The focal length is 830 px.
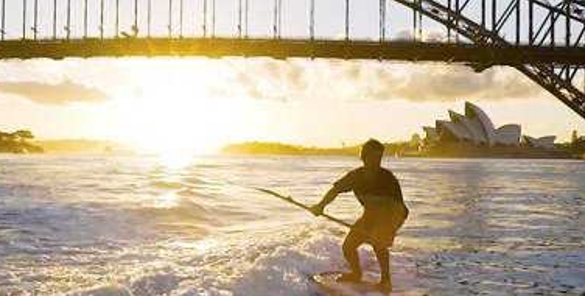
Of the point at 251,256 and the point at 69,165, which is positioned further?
the point at 69,165

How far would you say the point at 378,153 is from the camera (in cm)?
792

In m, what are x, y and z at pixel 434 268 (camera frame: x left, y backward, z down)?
(-1.68, -9.93, 1.43)

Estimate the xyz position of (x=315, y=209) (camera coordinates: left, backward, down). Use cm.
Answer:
(-23, -847, 63)

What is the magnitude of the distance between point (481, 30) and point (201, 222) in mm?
56064

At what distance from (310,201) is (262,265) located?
488 inches

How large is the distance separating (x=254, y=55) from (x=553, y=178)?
2822cm

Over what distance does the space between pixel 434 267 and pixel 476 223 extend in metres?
6.54

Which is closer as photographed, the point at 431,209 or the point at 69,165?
the point at 431,209

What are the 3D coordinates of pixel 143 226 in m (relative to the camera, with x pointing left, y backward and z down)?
(2.37, -13.08, 1.25)

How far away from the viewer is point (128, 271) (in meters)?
8.30

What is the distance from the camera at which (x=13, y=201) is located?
58.0 ft

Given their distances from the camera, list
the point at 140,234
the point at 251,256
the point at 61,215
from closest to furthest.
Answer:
the point at 251,256
the point at 140,234
the point at 61,215

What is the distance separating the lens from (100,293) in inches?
266

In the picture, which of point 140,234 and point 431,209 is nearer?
point 140,234

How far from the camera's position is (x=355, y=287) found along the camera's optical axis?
25.0ft

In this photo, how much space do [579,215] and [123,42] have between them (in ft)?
163

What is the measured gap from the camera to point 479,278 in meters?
9.34

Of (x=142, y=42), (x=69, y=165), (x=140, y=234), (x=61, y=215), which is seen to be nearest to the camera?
(x=140, y=234)

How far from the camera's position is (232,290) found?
744 cm

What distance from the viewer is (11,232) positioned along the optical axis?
1172 cm

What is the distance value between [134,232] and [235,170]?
112 ft

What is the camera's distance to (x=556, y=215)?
18711 millimetres
